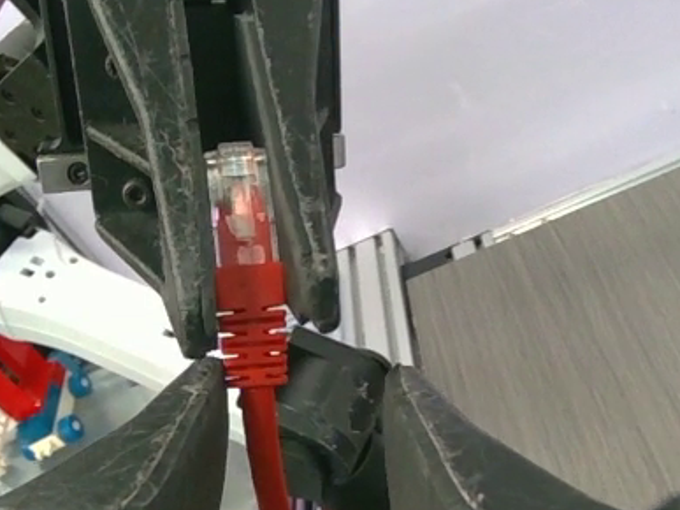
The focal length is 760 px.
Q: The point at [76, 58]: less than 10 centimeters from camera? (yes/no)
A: no
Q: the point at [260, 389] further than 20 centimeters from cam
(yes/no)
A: no
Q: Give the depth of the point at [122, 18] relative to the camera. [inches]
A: Maybe 5.4 inches.
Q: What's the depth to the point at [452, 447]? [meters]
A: Its depth is about 0.097 meters.
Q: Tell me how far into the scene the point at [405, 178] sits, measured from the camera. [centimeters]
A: The camera is 74.3 centimeters from the point at [405, 178].
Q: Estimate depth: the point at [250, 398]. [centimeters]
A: The depth is 13.0 centimeters.
